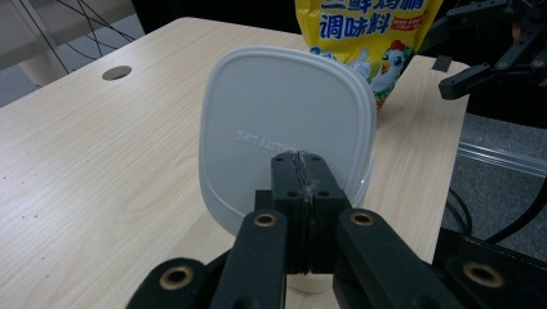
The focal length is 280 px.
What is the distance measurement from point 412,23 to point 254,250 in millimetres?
281

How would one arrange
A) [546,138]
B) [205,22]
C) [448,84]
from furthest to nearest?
[546,138] → [205,22] → [448,84]

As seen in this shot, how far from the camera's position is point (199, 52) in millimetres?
484

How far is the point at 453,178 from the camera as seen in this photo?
1.174m

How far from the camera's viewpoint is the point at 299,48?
476mm

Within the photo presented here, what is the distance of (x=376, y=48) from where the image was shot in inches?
10.96

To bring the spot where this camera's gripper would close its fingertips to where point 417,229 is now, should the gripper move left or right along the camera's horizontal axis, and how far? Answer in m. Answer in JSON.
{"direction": "right", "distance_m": 0.114}

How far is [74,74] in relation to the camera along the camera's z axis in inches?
17.69

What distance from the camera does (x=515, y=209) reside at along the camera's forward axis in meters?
1.067

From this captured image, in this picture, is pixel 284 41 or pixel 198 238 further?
pixel 284 41

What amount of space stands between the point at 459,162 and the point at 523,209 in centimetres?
27.5

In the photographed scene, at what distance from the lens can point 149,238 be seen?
9.52 inches

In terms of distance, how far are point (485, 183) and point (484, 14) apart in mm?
1124

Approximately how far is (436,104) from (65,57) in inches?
47.82

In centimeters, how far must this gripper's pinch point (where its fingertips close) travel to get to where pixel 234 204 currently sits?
4.3

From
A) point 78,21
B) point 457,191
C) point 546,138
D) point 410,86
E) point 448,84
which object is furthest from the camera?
point 546,138

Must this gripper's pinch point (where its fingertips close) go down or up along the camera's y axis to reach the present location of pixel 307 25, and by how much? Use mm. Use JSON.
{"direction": "up", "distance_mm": 134}

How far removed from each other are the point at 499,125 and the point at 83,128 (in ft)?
5.627

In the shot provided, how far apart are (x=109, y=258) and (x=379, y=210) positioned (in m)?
0.237

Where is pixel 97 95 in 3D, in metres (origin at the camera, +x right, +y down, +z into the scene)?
(-0.254, -0.085, 0.401)

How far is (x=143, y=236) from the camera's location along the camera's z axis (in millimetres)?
244

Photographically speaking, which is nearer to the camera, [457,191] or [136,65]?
[136,65]

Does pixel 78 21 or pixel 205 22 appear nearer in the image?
pixel 205 22

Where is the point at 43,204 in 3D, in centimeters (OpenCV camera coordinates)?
(-22.4, 4.8, 27.0)

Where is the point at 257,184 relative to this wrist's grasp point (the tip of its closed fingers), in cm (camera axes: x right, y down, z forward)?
(-1.7, 0.7, 2.0)

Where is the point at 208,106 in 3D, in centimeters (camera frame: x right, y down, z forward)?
(-3.3, -2.5, 14.2)

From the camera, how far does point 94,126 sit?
0.351 meters
